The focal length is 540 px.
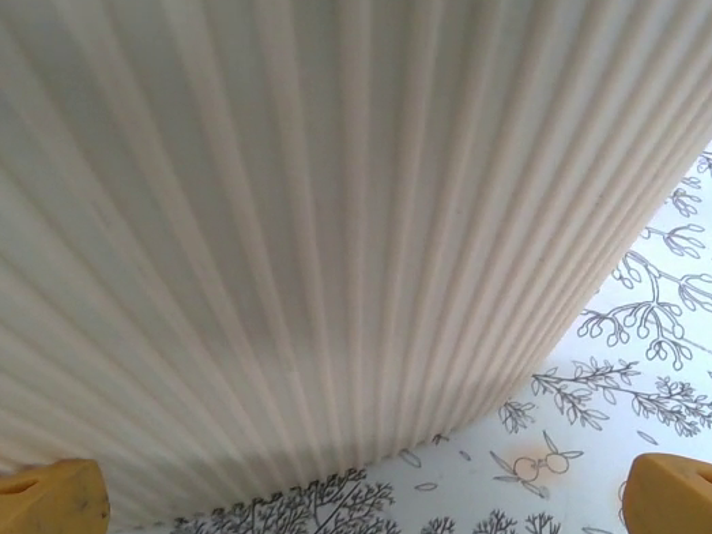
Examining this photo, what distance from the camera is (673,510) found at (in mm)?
79

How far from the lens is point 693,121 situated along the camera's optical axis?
3.14 inches

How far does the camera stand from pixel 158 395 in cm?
8.5

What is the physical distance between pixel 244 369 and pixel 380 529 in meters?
0.08

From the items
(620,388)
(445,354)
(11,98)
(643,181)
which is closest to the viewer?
(11,98)

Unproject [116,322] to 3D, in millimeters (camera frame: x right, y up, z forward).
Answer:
(-31, -7, 68)

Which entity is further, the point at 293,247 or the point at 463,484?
the point at 463,484

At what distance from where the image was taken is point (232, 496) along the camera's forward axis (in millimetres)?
136

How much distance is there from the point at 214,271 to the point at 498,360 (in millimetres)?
82

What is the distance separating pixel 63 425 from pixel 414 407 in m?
0.08

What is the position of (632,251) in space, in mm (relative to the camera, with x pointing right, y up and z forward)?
(100, 6, 193)

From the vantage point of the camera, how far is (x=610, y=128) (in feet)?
0.23

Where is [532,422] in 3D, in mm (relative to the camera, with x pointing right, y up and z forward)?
(52, -46, 156)

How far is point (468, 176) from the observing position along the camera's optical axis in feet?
0.22

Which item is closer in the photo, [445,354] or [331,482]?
[445,354]

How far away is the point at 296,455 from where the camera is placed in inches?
4.99

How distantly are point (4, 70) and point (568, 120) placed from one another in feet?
0.20

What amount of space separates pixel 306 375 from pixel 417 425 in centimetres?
5.5

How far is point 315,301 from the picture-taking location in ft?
0.26

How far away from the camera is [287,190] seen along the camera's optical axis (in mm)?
61

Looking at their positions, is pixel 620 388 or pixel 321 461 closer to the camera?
pixel 321 461

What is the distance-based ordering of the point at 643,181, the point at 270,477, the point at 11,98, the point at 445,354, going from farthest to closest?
the point at 270,477 > the point at 445,354 > the point at 643,181 > the point at 11,98

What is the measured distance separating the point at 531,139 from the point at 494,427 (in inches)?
4.32
